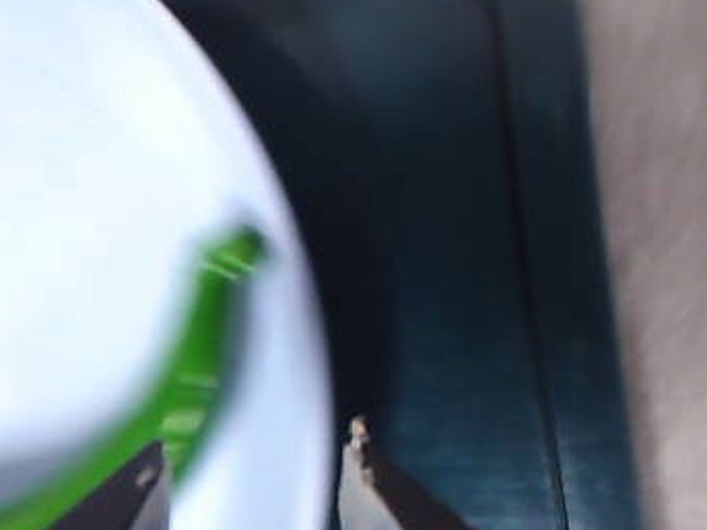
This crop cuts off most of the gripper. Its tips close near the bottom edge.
> What forward distance along the gripper's pointing direction separates the fingertips from the dark tray near (398, 56)?
0.069 meters
> up or down in the cam view to aim at the dark tray near (398, 56)
up
> I need to line up with the dark tray near (398, 56). How far sideways?
0.025 meters right
